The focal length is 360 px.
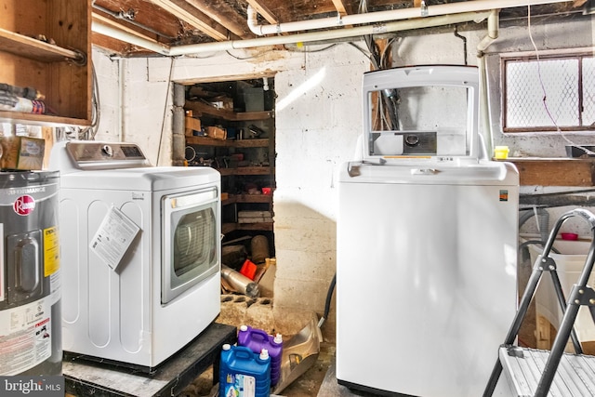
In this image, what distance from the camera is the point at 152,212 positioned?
1.60 metres

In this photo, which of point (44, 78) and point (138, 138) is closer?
point (44, 78)

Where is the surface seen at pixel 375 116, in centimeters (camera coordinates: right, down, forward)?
(55, -58, 258)

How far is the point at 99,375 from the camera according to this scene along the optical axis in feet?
5.44

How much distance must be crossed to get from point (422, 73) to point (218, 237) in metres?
1.44

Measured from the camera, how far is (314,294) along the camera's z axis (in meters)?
2.80

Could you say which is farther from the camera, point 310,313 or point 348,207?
point 310,313

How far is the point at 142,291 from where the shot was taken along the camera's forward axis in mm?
1610

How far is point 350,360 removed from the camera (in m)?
1.73

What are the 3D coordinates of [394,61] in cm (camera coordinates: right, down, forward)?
(70, -98, 261)

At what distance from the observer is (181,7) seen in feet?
7.53

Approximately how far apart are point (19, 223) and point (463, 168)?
67.4 inches

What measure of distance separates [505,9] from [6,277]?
117 inches

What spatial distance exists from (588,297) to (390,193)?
820mm

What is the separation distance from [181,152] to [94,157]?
140 centimetres

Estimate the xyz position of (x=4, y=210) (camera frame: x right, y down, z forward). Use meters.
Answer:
(-0.94, 0.04, 1.16)

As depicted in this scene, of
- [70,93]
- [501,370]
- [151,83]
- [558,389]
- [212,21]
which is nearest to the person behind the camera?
[558,389]

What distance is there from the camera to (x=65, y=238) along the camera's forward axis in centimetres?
173

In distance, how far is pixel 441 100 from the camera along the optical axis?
8.30 feet

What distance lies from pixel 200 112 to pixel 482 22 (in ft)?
8.27

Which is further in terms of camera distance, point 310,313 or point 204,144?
point 204,144

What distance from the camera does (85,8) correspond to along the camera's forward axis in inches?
76.5

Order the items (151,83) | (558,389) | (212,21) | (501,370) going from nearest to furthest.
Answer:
(558,389), (501,370), (212,21), (151,83)
